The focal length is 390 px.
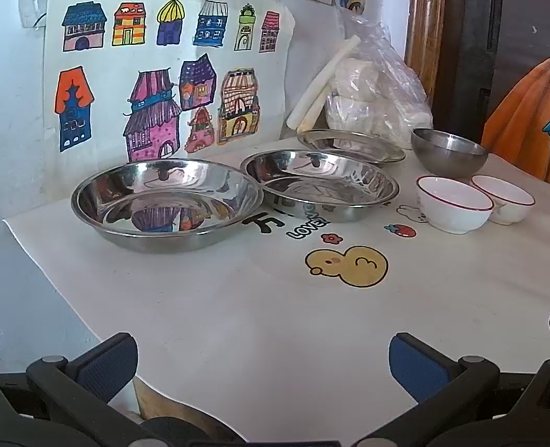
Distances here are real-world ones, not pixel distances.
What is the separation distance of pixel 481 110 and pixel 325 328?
0.914 meters

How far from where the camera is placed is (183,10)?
0.388 metres

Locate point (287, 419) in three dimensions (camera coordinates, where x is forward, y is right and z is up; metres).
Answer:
(0.171, 0.007, -0.094)

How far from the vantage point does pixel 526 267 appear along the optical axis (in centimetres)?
32.4

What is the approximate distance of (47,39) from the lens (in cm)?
28.3

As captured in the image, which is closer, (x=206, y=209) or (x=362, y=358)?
(x=362, y=358)

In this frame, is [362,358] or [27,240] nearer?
[362,358]

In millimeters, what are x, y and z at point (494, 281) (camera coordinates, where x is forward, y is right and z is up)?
(299, 192, -48)

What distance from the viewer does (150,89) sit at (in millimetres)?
401

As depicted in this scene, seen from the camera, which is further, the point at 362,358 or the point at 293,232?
the point at 293,232

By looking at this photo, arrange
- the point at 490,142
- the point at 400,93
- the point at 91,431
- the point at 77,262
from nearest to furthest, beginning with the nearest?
the point at 91,431 < the point at 77,262 < the point at 400,93 < the point at 490,142

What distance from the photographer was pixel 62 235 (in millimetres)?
295

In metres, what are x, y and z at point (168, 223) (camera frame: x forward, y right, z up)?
(0.316, -0.088, 0.000)

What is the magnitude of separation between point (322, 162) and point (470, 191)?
0.576 feet

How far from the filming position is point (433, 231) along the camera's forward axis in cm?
37.6

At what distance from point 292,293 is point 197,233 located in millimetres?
79

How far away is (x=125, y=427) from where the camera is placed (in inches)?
2.42

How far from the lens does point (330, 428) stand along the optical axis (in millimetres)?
168

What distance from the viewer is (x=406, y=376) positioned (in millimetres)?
112

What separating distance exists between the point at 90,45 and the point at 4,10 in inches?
3.87

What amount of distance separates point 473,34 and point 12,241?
1059mm

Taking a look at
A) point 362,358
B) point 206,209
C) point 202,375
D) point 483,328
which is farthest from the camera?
point 206,209

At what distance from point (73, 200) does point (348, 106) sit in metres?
0.478
